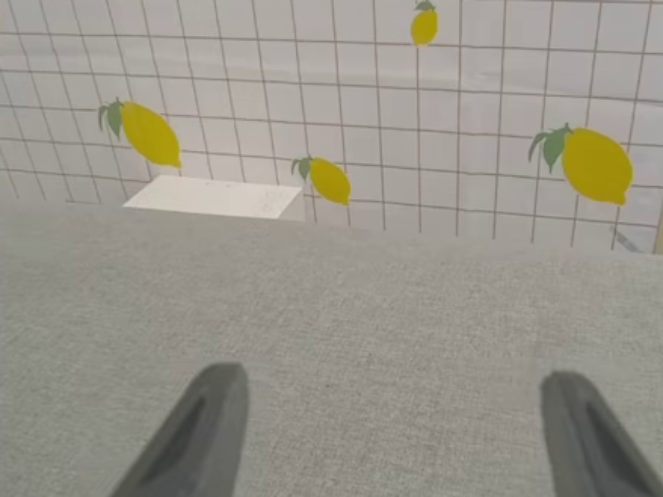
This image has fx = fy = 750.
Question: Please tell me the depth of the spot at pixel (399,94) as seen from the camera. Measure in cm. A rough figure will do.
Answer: around 87 cm

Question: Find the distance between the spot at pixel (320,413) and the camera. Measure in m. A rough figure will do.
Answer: around 0.28 m

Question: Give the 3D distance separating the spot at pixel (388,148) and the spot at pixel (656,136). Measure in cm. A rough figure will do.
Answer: around 30 cm

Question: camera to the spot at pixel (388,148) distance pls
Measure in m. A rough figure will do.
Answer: around 0.91 m

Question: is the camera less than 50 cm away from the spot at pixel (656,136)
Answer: no

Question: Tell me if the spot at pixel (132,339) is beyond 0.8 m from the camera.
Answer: no

